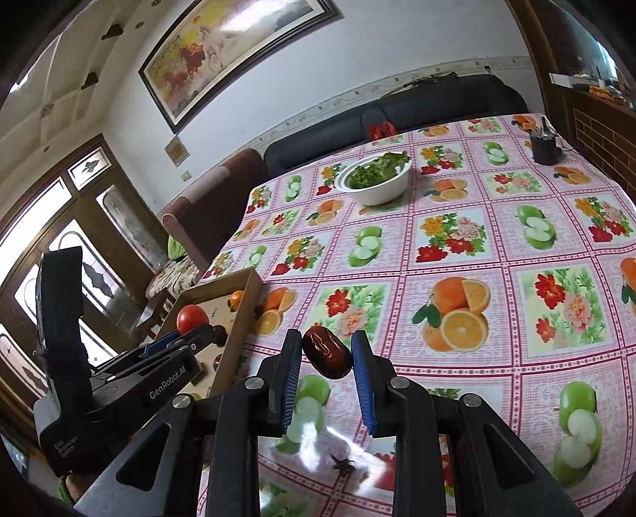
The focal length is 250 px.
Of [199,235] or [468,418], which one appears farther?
[199,235]

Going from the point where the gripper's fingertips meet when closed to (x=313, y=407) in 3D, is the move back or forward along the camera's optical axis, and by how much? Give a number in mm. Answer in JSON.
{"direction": "forward", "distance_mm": 78}

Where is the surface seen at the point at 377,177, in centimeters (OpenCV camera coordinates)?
(9.3, -17.0, 40.1)

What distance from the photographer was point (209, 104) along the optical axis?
1.611 metres

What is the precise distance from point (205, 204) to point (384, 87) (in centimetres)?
142.4

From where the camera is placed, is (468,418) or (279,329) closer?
(468,418)

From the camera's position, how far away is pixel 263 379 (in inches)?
3.02

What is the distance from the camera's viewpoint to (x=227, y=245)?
612 mm

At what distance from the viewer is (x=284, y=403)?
0.227 feet

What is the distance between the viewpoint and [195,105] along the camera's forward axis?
1.620 m

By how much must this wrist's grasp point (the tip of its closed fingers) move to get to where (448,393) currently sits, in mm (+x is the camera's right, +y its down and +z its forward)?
(98, 59, 32)

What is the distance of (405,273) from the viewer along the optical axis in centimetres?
28.0

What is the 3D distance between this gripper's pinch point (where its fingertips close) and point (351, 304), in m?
0.160

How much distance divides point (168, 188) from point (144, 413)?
3.273 metres

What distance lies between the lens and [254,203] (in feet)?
2.216

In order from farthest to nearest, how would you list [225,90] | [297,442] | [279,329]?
[225,90] > [279,329] > [297,442]

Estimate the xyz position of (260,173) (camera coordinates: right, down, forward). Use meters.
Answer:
(-0.519, -0.822, 1.836)

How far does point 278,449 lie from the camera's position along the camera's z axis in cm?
18.3

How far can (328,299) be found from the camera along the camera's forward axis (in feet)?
1.018

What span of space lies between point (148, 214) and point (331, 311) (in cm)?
361.9

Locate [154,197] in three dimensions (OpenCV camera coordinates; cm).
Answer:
(-238.6, -107.1, 269.8)

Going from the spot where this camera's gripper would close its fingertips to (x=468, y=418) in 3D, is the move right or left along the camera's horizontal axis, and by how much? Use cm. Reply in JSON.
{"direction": "right", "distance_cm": 4.1}

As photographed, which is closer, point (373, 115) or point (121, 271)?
point (373, 115)

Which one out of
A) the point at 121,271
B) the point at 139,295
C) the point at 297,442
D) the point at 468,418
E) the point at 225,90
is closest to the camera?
the point at 468,418

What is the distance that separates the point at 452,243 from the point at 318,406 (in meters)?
0.242

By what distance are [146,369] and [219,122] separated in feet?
7.585

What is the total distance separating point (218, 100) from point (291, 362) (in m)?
2.305
